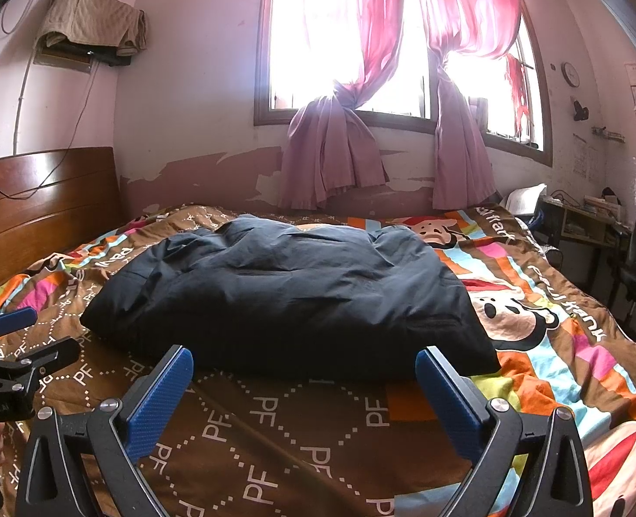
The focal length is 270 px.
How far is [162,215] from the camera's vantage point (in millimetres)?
943

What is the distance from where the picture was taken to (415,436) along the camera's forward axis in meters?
0.19

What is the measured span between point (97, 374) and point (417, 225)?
3.723ft

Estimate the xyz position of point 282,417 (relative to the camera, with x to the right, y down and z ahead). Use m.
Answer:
(-0.031, 0.144, 0.211)

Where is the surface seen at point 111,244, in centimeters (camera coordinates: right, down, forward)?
(-73.0, -5.8, 74.3)

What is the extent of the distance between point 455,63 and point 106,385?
1806mm

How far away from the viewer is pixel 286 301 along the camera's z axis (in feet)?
0.81

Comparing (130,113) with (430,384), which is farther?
(130,113)

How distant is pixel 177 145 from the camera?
1.18 metres

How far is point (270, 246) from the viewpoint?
1.027ft

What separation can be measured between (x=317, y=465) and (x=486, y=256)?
33.94 inches

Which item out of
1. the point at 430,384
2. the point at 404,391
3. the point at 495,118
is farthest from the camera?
the point at 495,118

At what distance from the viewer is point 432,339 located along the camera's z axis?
0.22 metres

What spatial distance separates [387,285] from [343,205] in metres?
0.99

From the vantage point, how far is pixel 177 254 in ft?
1.14

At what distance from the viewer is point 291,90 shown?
112.6 centimetres
